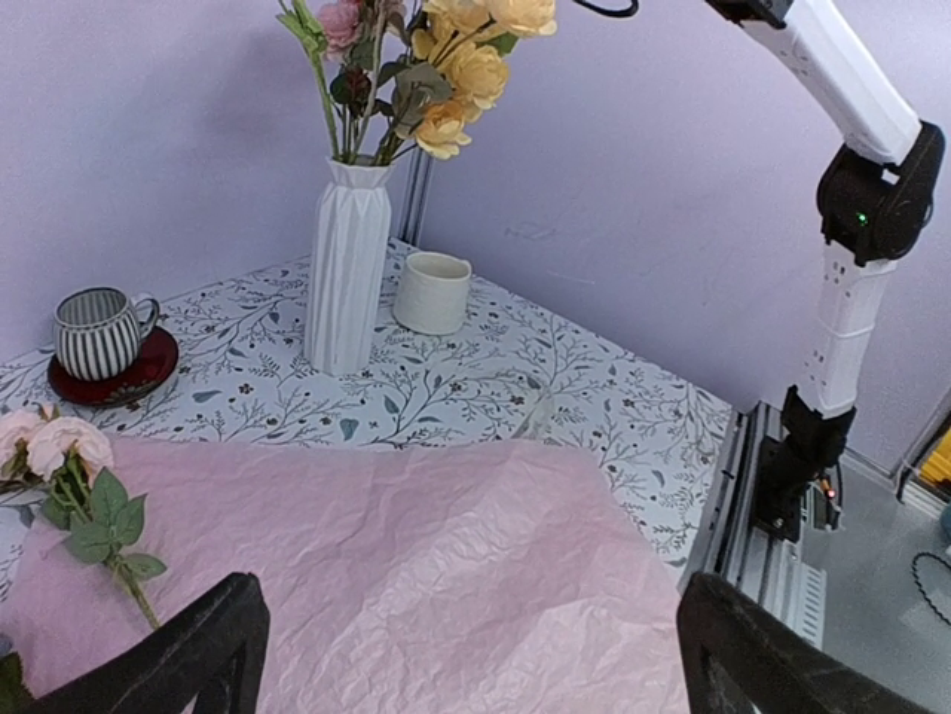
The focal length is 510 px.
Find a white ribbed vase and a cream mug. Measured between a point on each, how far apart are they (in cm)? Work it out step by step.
White ribbed vase: at (345, 268), depth ~ 49.8 cm
Cream mug: at (434, 290), depth ~ 65.2 cm
Difference across the image ~ 8.0 cm
Depth difference = 65.2 - 49.8 = 15.4 cm
Total distance = sqrt(difference across the image**2 + depth difference**2) = sqrt(8.0**2 + 15.4**2) = 17.4 cm
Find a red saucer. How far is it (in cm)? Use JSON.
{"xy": [158, 362], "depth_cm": 49.0}
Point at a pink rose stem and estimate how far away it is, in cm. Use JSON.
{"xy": [60, 446], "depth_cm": 31.4}
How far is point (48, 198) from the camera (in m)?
0.404
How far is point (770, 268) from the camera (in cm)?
67.1
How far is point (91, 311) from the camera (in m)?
0.444
